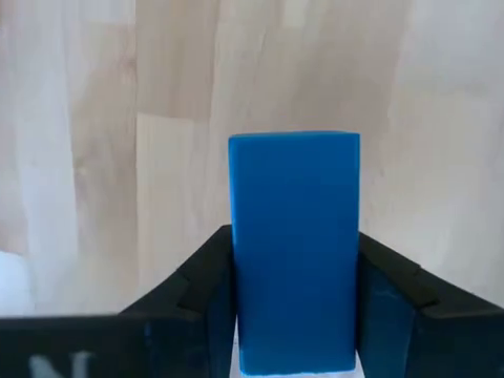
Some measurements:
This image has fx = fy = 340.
Point the gripper at the vivid deep blue block seen at (x=293, y=168): going by the camera picture, up or down?
Answer:
Up.
